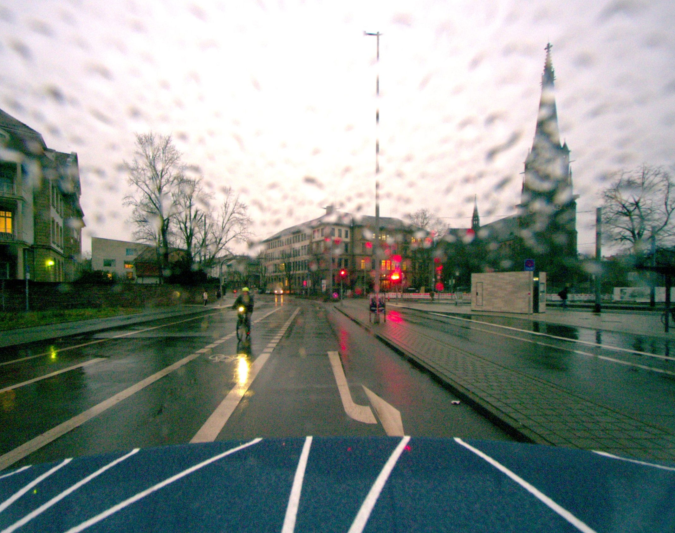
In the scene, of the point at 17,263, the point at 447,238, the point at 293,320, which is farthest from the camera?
the point at 447,238

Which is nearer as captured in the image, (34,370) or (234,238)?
(34,370)

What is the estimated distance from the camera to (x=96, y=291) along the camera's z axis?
893 inches

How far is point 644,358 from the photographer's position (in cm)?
784

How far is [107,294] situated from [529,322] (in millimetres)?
31040

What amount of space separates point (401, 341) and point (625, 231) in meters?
55.3

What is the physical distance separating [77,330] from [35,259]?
26.9 metres

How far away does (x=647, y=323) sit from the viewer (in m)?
15.6

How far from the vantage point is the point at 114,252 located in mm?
72683

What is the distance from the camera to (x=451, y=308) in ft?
83.6

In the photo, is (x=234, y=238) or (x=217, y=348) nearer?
(x=217, y=348)

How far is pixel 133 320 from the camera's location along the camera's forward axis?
49.9 ft

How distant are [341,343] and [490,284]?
16.3m

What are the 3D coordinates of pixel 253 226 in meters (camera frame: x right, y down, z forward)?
(-10.71, -4.90, 35.82)

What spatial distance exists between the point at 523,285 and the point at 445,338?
1313 cm

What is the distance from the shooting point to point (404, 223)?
2883 inches

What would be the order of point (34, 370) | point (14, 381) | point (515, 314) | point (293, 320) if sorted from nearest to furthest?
1. point (14, 381)
2. point (34, 370)
3. point (293, 320)
4. point (515, 314)

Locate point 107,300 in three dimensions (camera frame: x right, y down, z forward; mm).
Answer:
(-20232, 2976, 23373)

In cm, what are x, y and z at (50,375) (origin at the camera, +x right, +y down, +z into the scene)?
(-618, 231, 545)

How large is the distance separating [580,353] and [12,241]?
4151cm

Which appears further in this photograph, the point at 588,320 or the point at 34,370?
the point at 588,320

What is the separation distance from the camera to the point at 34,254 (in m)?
27.9

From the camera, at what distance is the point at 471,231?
244 feet
